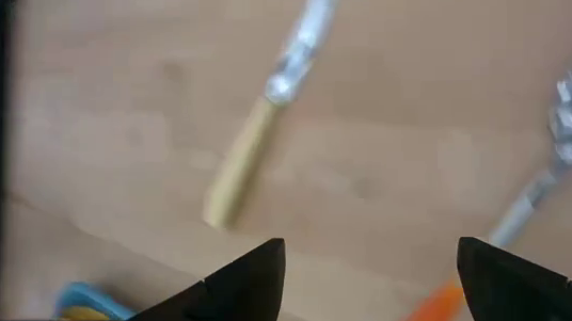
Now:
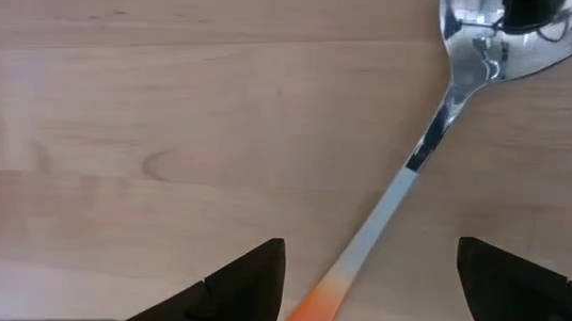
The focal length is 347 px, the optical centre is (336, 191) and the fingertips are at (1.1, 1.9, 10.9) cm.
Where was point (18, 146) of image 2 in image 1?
[290, 166]
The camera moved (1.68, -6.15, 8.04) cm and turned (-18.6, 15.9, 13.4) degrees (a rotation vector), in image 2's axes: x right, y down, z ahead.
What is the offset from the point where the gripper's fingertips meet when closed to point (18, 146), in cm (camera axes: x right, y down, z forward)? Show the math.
Match in image 1: (290, 166)
Lens distortion: small
Corrected for the turn = (290, 166) rotated by (18.6, -15.9, -13.4) degrees = (157, 65)
Shift in x = 157 − 18 = 139 px
Pixels from centre = 157 − 336 = -179 px
Depth = (focal length × move right − pixels from centre × move ahead) / shift = (347 × 1.68 − (-179) × 8.04) / 139 = (582.96 − (-1439.16)) / 139 = 2022.12 / 139 = 14.5 cm
Right of the camera ≈ -13.5 cm
Down from the camera ≈ -1.9 cm
Offset = (right, down, depth) − fingertips = (-13.5, -1.9, 14.5) − (1.1, 1.9, 10.9) = (-14.6, -3.8, 3.6) cm
Between the fingers? no
